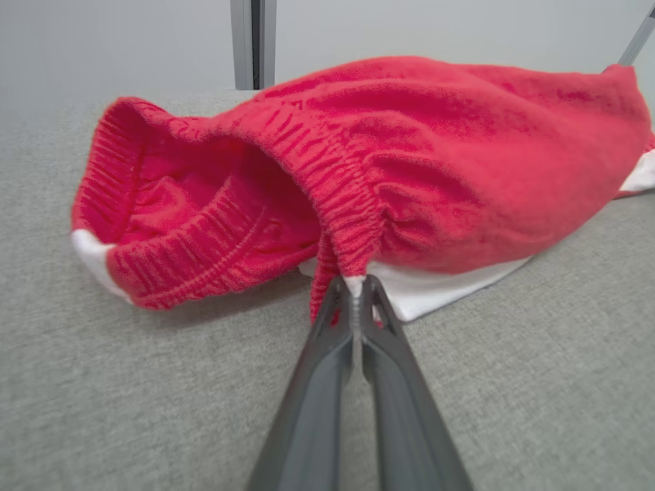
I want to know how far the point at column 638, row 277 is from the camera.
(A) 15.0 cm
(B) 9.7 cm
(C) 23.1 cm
(A) 15.0 cm
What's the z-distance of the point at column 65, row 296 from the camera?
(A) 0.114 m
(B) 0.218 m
(A) 0.114 m
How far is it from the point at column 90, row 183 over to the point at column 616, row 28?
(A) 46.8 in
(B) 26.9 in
(A) 46.8 in
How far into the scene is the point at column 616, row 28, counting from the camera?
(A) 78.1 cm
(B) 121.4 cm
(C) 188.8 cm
(A) 78.1 cm
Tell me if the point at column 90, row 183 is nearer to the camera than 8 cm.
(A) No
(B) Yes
(A) No
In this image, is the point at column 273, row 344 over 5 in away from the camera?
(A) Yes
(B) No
(B) No
